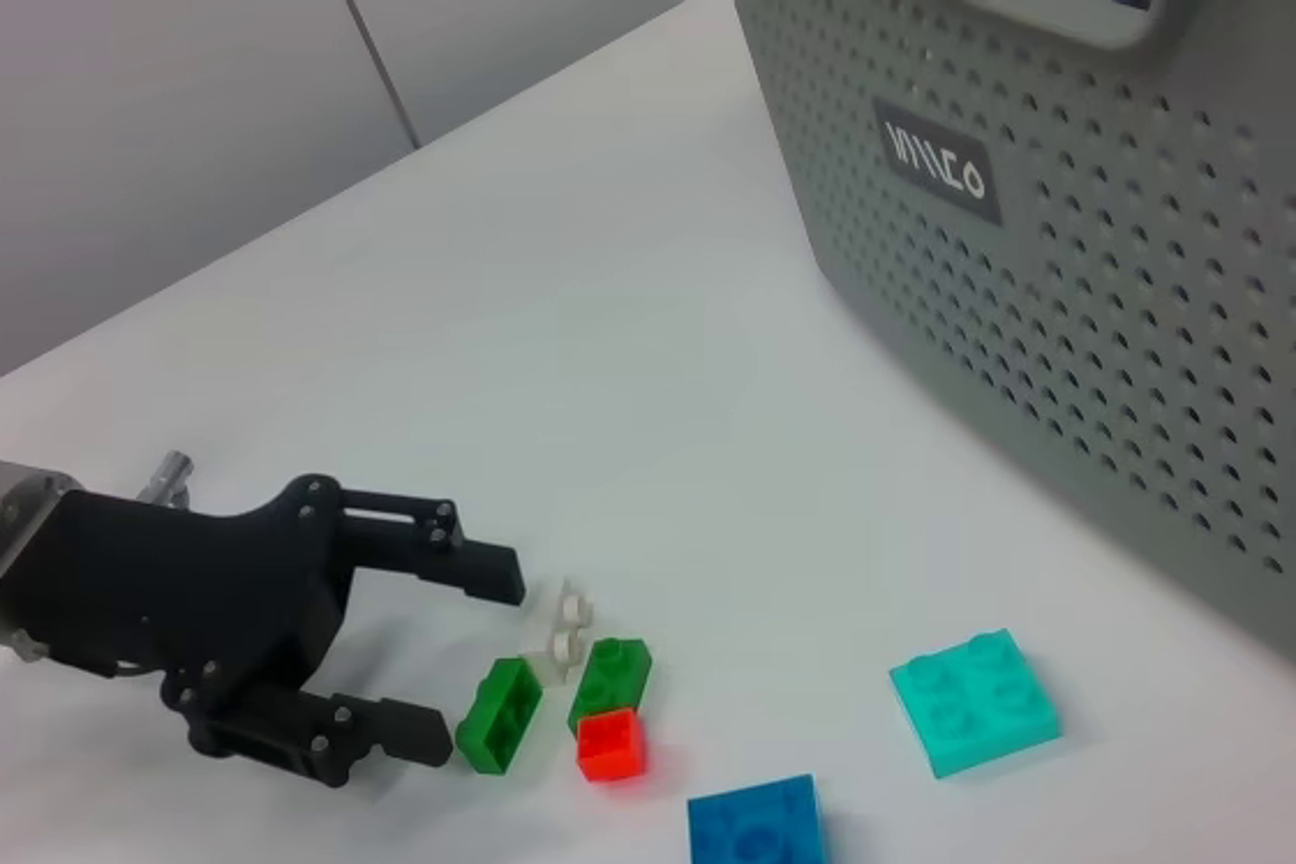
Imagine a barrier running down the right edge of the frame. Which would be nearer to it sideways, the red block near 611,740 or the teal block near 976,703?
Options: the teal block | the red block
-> the teal block
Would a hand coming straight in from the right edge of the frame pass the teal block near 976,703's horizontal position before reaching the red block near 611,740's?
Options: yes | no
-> yes
